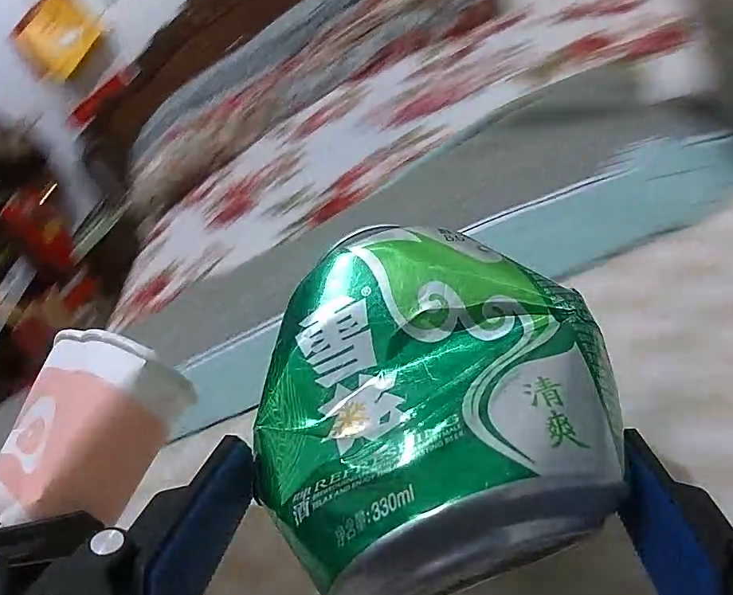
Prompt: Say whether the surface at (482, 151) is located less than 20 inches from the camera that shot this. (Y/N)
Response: Y.

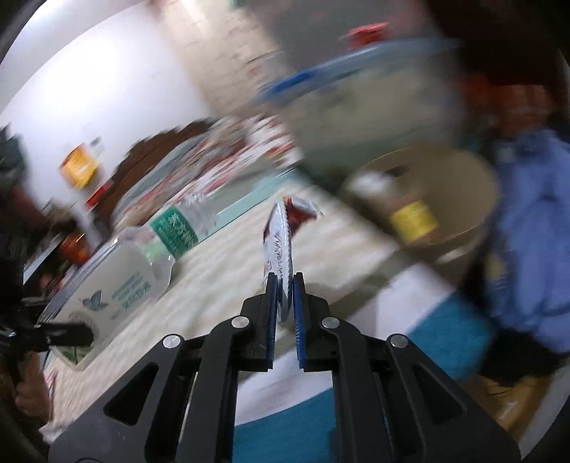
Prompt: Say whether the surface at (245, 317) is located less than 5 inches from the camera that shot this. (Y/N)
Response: Y.

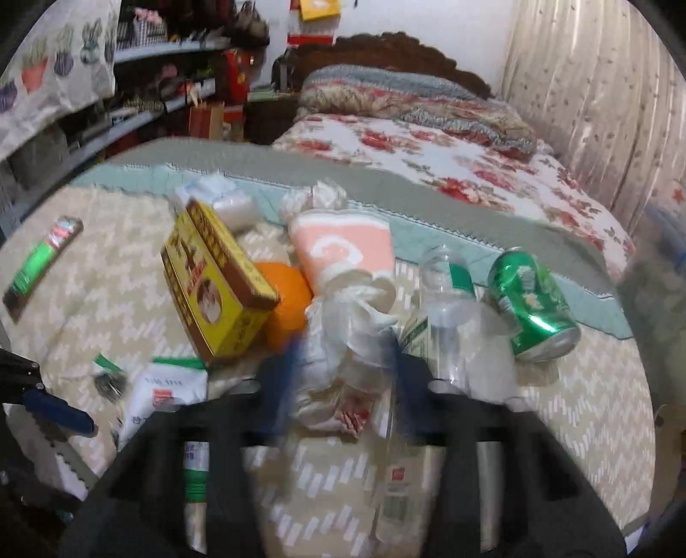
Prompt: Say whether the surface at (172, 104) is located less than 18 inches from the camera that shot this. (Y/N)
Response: N.

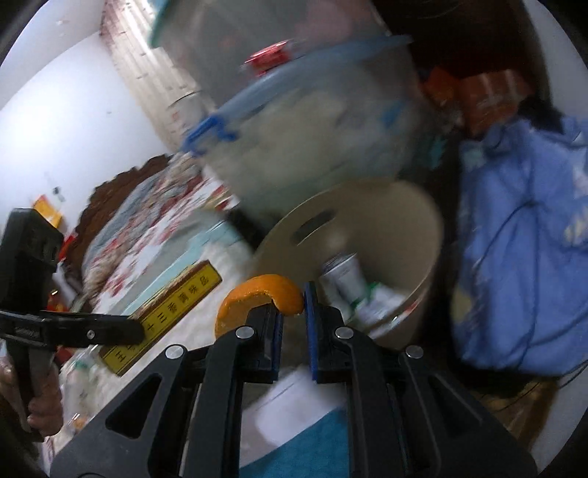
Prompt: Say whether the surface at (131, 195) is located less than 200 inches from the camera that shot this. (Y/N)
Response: Y.

